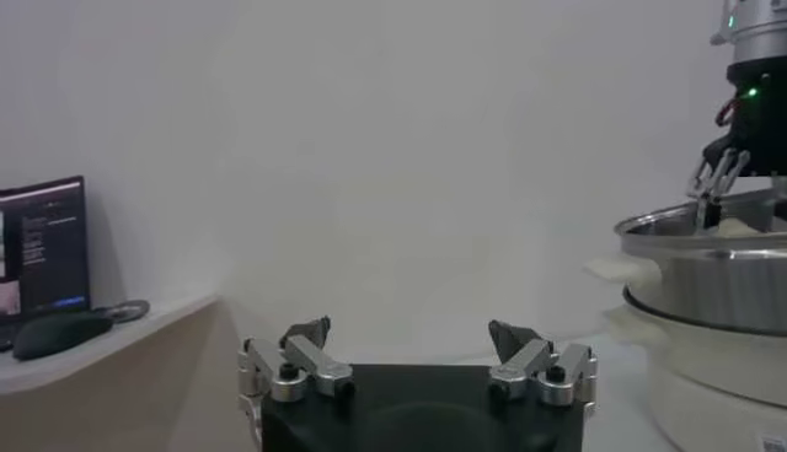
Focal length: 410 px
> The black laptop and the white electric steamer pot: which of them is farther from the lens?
the black laptop
